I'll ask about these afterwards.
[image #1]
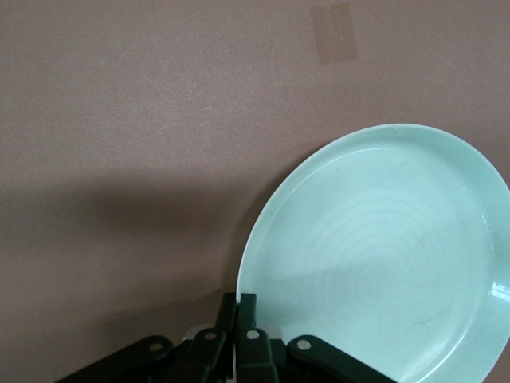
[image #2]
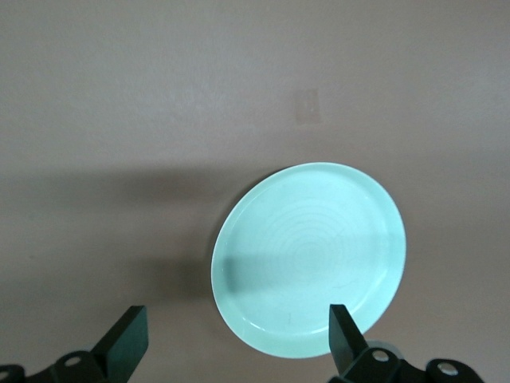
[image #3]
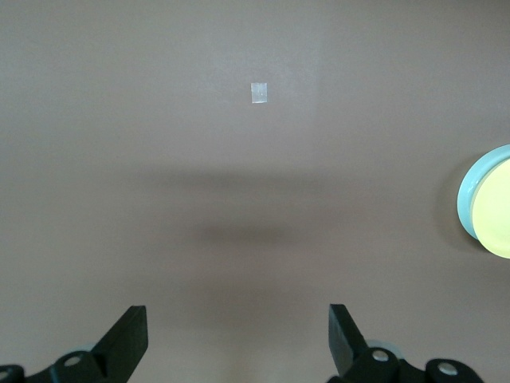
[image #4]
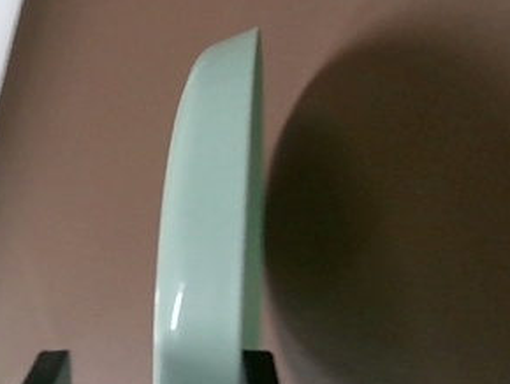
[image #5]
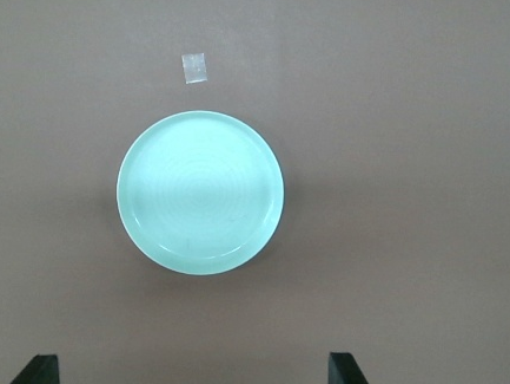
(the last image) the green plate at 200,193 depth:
51.7 centimeters
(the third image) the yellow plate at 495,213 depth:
49.5 centimeters
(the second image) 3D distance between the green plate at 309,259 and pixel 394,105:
16.2 centimeters
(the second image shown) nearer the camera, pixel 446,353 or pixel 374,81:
pixel 374,81
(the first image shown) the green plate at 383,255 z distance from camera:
17.6 centimeters
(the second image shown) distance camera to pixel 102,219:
24.2 centimeters
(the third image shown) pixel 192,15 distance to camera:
45.3 centimeters
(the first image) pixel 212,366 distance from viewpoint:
9.6 centimeters
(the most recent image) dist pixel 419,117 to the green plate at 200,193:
26.0 centimeters
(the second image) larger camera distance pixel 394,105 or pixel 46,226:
pixel 394,105
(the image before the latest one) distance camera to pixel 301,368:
30.7 centimeters
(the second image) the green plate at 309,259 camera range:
28.9 centimeters
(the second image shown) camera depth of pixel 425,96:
28.6 centimeters
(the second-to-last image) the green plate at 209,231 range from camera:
17.5 centimeters
